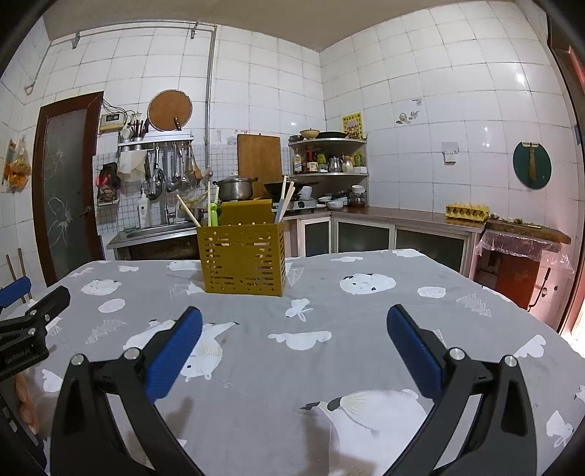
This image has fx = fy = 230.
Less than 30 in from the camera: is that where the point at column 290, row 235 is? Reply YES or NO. NO
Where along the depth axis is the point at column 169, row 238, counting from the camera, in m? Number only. 1.041
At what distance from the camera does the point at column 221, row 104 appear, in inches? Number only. 63.1
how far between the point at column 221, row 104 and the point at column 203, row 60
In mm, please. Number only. 508
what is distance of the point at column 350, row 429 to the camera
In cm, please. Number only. 13.2
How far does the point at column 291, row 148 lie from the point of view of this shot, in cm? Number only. 208.4
